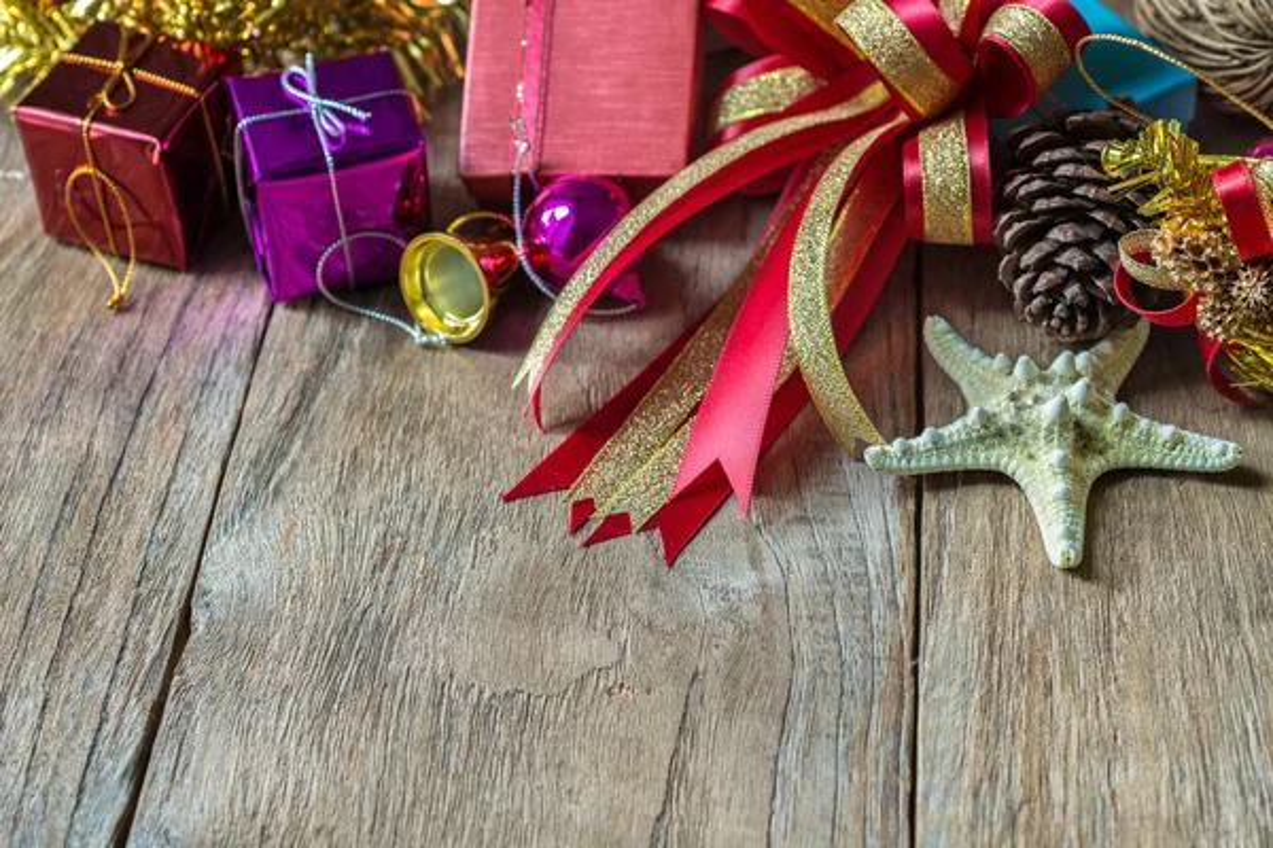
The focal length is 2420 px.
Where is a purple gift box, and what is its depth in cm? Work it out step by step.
Position in the image: (308, 181)
Endpoints: (315, 293), (338, 60)
Size in pixels = √((338 - 315)² + (293 - 60)²) = 234 px
True size ≈ 5.5 cm
Depth = focal length × true size / size in pixels = 2420 × 5.5 / 234 = 56.9 cm
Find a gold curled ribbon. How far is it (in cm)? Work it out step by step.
Position in the image: (671, 198)
Endpoints: (514, 380), (875, 83)
Size in pixels = √((875 - 514)² + (380 - 83)²) = 467 px
True size ≈ 10.8 cm
Depth = focal length × true size / size in pixels = 2420 × 10.8 / 467 = 56.0 cm
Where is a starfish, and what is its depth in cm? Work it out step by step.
Position in the image: (1049, 429)
Endpoints: (870, 450), (1240, 454)
Size in pixels = √((1240 - 870)² + (454 - 450)²) = 370 px
True size ≈ 8.1 cm
Depth = focal length × true size / size in pixels = 2420 × 8.1 / 370 = 53.0 cm
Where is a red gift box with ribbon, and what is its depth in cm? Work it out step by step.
Position in the image: (130, 143)
Endpoints: (126, 287), (132, 32)
Size in pixels = √((132 - 126)² + (287 - 32)²) = 255 px
True size ≈ 6.1 cm
Depth = focal length × true size / size in pixels = 2420 × 6.1 / 255 = 57.9 cm
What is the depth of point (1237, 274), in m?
0.52
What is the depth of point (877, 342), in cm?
57.2
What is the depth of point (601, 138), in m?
0.59
